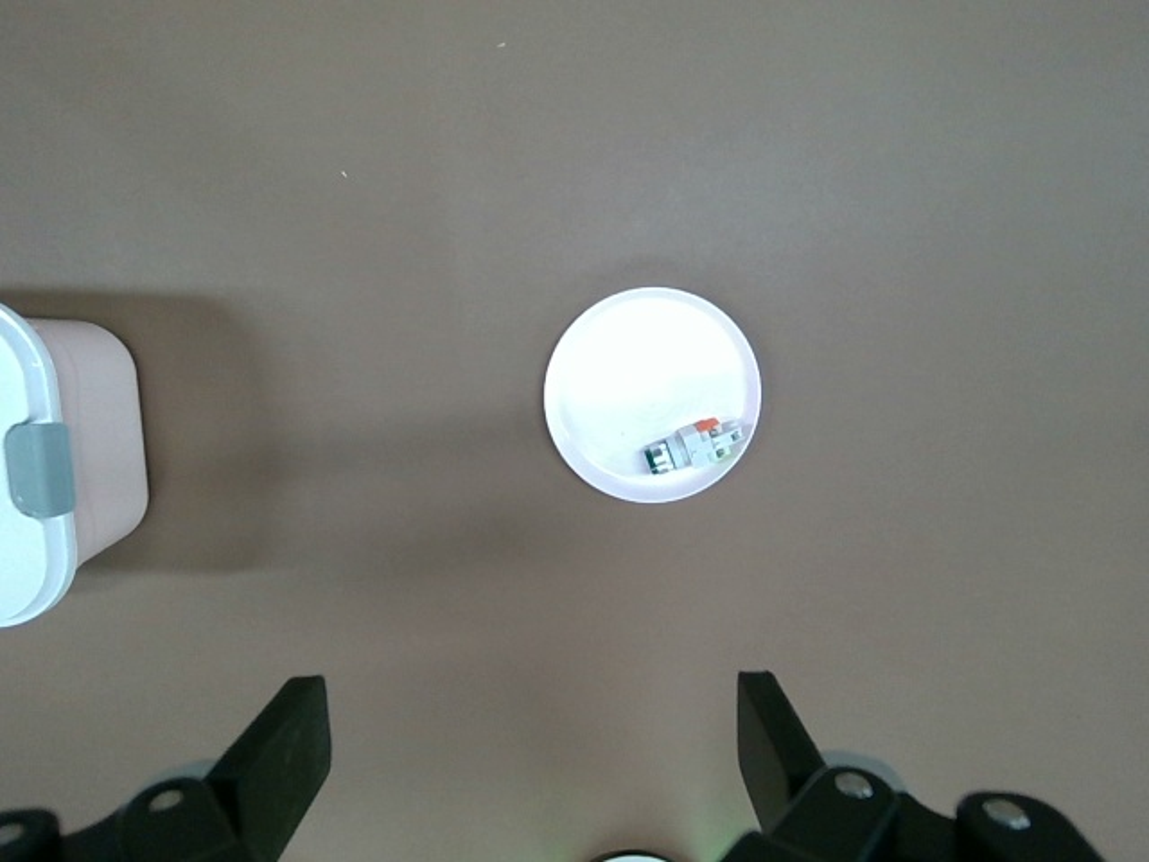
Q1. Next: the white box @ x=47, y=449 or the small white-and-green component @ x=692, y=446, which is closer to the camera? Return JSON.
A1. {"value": "white box"}

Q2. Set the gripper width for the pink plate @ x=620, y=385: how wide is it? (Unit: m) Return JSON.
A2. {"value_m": 0.187}

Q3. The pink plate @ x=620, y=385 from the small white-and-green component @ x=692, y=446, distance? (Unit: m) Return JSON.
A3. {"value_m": 0.081}

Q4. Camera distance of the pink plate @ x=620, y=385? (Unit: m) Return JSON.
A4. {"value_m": 0.603}

